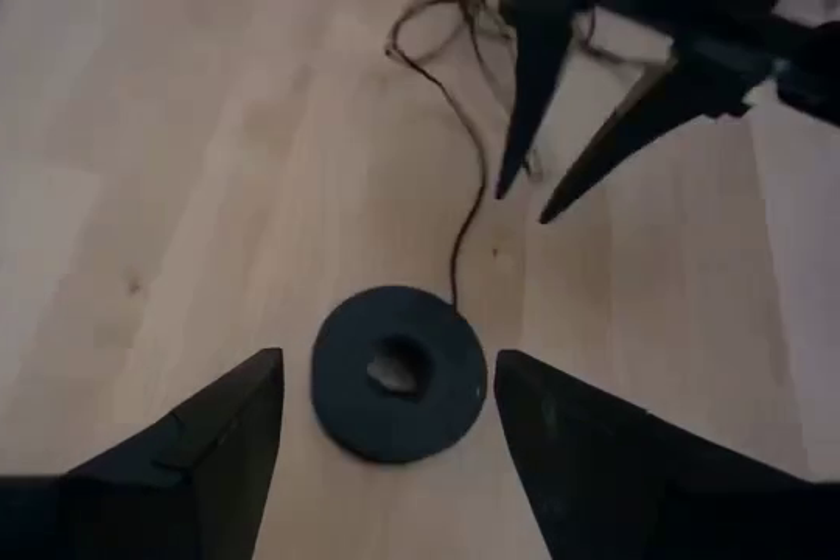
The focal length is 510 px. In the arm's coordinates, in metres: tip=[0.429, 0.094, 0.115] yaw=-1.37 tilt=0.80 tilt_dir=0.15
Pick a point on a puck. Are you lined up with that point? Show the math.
Puck: pixel (400, 374)
Where the gripper would land if it went straight down: (362, 436)
Offset right in the image ≈ 0.015 m
Offset up in the image ≈ 0.025 m
Image right, in the arm's axes = (cos(yaw), sin(yaw)) = (cos(-1.37), sin(-1.37)) = (0.199, -0.980)
Image up, in the arm's axes = (-sin(yaw), cos(yaw)) = (0.980, 0.199)
Move = offset right · image right + offset up · image up = 0.015 · (0.199, -0.980) + 0.025 · (0.980, 0.199) = (0.027, -0.010) m
Goal = tip + move = (0.429, 0.094) + (0.027, -0.010) = (0.456, 0.084) m
Length of the move = √(0.027² + (-0.010)²) = 0.029 m
Lined up (within 0.02 m)? 0.029 ≥ 0.02, so no
